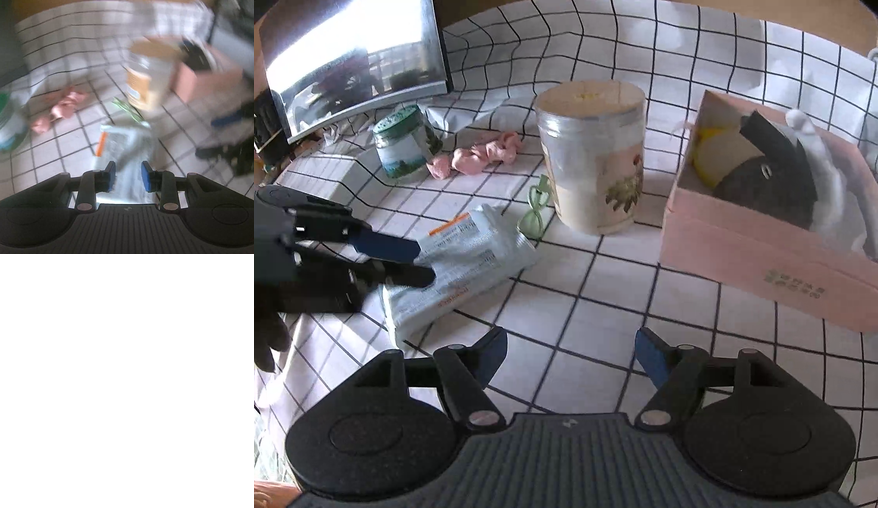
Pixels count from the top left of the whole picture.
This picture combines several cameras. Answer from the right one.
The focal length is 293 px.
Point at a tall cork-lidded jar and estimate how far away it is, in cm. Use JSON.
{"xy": [593, 156], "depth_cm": 17.3}
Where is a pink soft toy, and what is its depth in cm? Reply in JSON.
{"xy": [484, 155], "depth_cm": 28.6}
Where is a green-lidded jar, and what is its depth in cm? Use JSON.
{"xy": [404, 145], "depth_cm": 28.2}
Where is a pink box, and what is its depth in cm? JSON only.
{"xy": [761, 254], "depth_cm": 15.3}
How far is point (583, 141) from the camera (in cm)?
16.6
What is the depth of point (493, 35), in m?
0.309
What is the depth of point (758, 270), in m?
0.163
